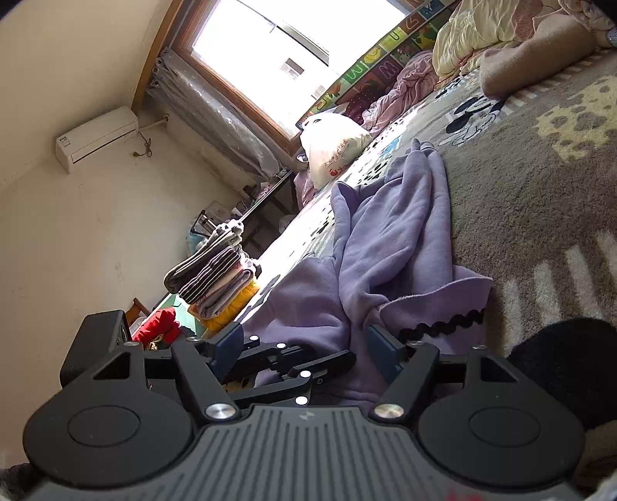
Checking: how far is the spot at (497, 161) from the spot at (211, 189) (metres)?
=> 2.63 m
Depth of the spot at (249, 21) from the viewer (metres)?
=> 1.62 m
depth from camera for the spot at (386, 108)
Measure in metres.
=> 1.29 m
How much distance separates the camera from the spot at (108, 53) (metres)?
=> 1.41 m
